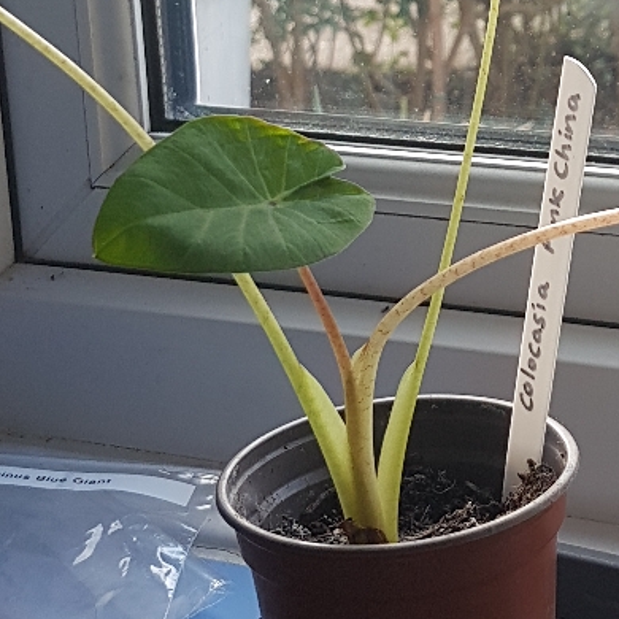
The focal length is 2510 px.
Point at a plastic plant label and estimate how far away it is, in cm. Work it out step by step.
Position in the image: (549, 270)
Opposite edges: (505, 495), (580, 64)
Apparent size = sqrt((580 - 505)**2 + (495 - 64)**2) = 437 px
True size ~ 11.2 cm
Distance from the camera = focal length * true size / apparent size = 2510 * 11.2 / 437 = 64.3 cm
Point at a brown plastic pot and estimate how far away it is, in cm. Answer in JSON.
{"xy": [407, 616], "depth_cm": 61.7}
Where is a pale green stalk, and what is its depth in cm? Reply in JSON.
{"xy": [443, 261], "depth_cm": 66.5}
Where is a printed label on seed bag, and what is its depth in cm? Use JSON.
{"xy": [61, 480], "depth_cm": 78.1}
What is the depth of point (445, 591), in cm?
61.6
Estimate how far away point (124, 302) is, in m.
0.825
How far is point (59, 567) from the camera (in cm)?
74.9
